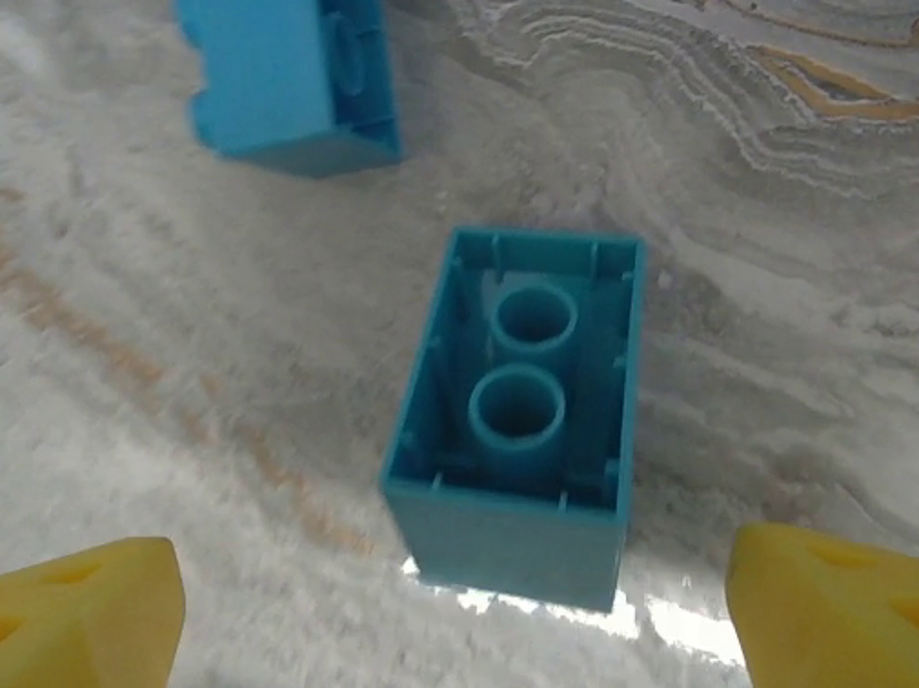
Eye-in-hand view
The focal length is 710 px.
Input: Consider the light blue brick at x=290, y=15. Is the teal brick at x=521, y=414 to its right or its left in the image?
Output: Right
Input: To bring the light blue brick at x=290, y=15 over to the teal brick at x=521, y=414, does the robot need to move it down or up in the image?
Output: Down
